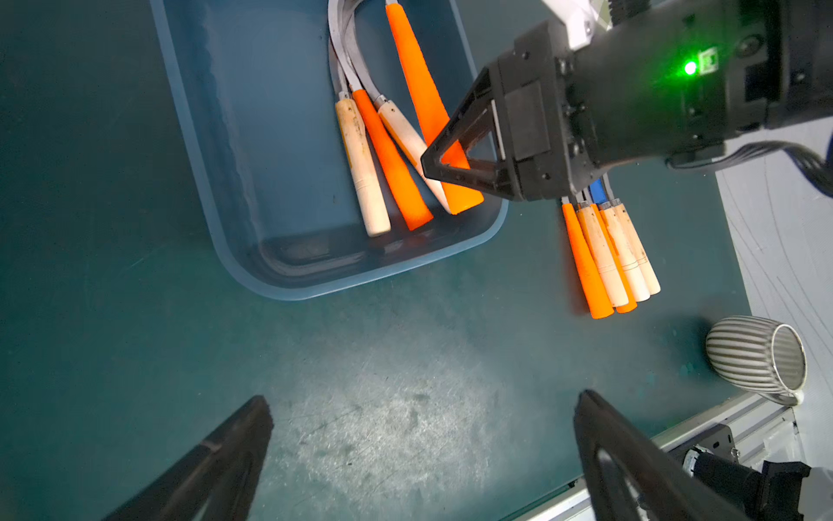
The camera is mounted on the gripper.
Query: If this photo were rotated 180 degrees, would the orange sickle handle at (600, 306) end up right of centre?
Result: No
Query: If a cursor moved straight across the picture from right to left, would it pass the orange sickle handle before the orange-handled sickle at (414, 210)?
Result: Yes
